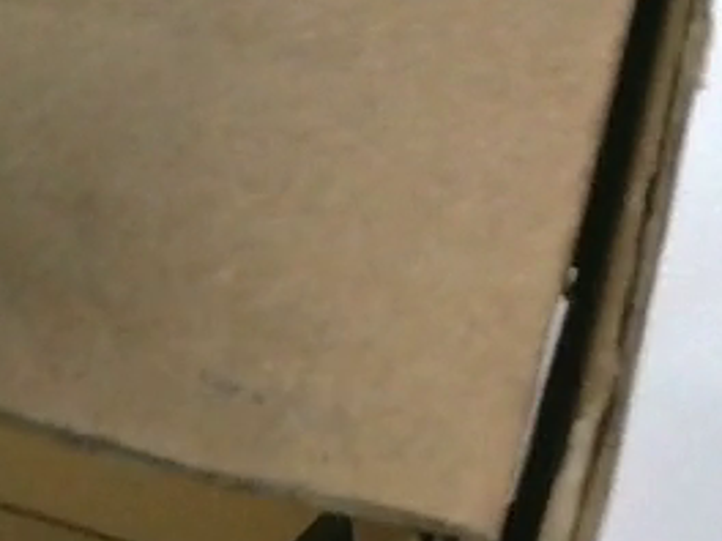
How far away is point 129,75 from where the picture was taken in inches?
2.71

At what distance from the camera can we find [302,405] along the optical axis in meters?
0.061

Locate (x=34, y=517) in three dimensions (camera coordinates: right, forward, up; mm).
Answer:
(-61, 228, -47)

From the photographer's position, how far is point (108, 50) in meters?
0.069

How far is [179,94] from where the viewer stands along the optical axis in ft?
0.224

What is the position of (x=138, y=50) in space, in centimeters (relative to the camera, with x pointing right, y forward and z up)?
(-1.2, 6.9, 1.2)

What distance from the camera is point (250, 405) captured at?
62 mm

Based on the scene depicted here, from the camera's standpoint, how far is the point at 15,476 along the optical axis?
0.735 feet

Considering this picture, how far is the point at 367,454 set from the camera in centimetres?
6.0

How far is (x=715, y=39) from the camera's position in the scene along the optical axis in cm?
30.8

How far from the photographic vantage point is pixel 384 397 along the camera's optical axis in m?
0.061
